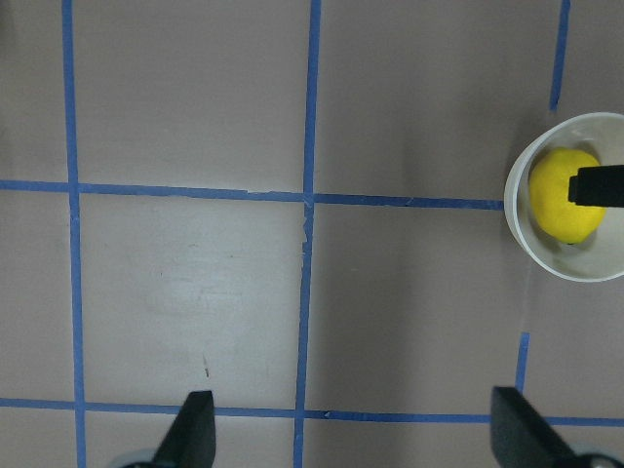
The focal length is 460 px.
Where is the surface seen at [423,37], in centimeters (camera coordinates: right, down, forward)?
(10.1, -19.2, 44.6)

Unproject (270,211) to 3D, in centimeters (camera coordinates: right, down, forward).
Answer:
(-5.2, -2.3, 47.6)

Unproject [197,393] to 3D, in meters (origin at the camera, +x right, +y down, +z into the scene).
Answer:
(-0.036, 0.048, 0.135)

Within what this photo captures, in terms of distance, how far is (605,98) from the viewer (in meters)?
0.46

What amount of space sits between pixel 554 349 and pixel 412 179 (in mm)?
252

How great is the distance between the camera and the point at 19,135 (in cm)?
45.9

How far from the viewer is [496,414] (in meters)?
0.13

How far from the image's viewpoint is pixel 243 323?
498 mm

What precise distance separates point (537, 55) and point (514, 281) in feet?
0.77

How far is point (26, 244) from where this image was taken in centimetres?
47.9

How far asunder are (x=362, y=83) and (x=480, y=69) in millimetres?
118

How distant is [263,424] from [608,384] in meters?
0.40

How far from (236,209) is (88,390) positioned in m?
0.27

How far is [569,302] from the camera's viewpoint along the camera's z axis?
0.50m

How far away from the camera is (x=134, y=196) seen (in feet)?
1.55

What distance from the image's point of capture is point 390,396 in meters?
0.52

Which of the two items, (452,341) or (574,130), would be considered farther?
(452,341)

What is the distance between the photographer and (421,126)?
463 millimetres

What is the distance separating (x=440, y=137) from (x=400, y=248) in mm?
121

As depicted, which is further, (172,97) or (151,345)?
(151,345)

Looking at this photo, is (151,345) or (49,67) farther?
(151,345)
